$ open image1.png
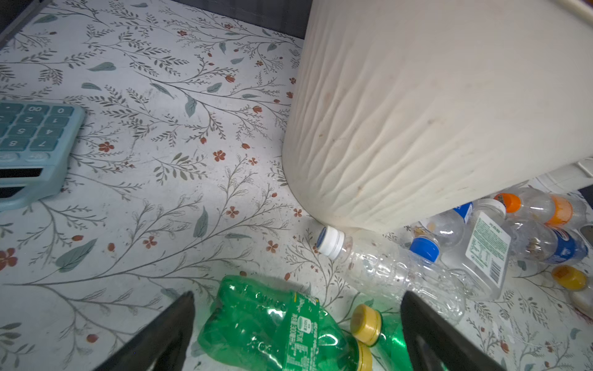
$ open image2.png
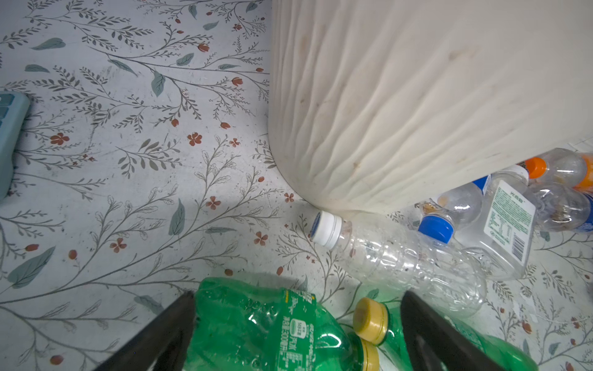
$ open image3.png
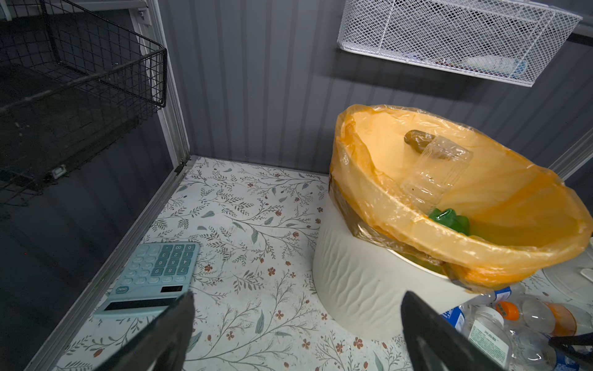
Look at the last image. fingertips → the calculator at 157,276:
0.39 m.
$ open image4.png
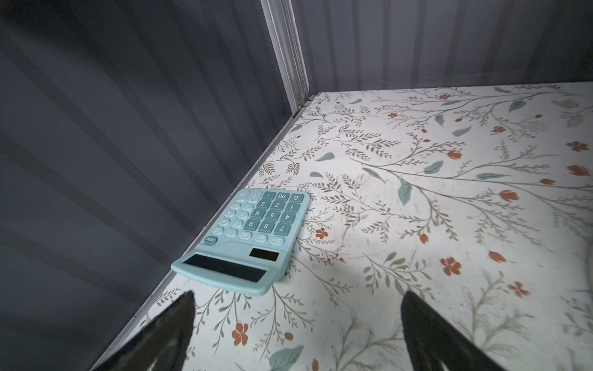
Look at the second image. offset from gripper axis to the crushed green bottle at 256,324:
Left: 0.03 m, then down: 0.07 m.
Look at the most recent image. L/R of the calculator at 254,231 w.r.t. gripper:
Left.
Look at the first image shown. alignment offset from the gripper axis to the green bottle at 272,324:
Left: 0.02 m, then down: 0.10 m.
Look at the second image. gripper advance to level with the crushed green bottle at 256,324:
0.04 m.
